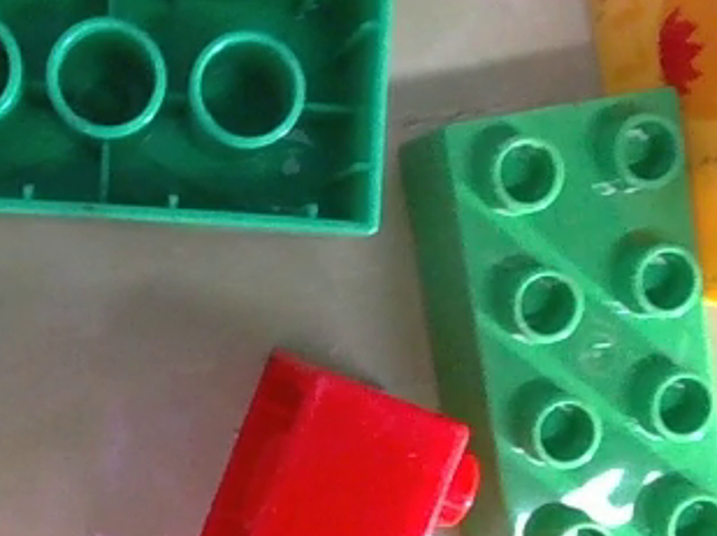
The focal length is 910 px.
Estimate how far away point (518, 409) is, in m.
0.12
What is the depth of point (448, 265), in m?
0.12
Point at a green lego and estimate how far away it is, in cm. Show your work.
Pixel: (560, 270)
Endpoints: (437, 374), (707, 330)
Apparent size = √((707 - 437)² + (374 - 330)²) = 274 px
Real size ≈ 3.5 cm
Distance from the camera = focal length × real size / apparent size = 910 × 3.5 / 274 = 11.6 cm
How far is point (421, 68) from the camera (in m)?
0.13
